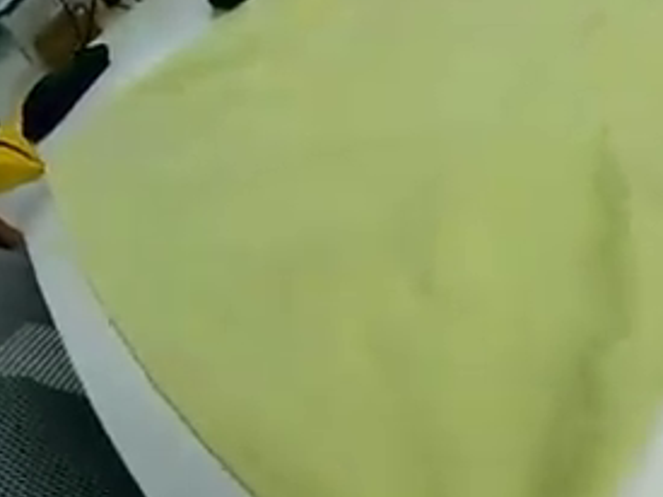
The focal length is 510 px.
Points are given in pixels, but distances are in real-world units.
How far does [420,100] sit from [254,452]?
0.147m

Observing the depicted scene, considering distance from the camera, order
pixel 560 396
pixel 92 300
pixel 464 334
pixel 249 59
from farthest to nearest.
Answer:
1. pixel 249 59
2. pixel 92 300
3. pixel 464 334
4. pixel 560 396

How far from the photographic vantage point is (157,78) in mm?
328

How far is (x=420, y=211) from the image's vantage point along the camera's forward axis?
0.169 meters

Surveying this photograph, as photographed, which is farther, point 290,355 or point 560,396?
point 290,355

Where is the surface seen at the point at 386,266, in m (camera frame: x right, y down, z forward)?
(0.018, 0.006, 0.161)

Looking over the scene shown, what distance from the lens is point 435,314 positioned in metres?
0.144

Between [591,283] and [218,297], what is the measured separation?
12.7 cm

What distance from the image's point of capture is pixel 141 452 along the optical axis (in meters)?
0.163

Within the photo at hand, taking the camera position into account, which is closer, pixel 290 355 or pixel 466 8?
pixel 290 355

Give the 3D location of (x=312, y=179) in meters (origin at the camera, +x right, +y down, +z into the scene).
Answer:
(-0.008, -0.027, 0.198)

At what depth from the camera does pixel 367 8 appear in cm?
27.0

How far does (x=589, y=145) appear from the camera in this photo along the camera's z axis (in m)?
0.160

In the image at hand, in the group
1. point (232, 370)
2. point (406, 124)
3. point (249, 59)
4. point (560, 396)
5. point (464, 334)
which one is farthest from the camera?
point (249, 59)

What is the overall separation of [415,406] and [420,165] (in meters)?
0.089

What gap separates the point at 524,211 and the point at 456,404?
67 mm

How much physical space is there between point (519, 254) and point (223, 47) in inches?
9.92

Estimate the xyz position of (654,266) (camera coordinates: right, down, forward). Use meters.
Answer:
(0.093, 0.002, 0.127)

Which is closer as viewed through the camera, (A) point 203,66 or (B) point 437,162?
(B) point 437,162

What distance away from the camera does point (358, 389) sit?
0.461 feet

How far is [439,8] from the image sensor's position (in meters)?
0.246

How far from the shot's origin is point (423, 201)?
0.171 metres

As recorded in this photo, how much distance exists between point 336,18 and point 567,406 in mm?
246
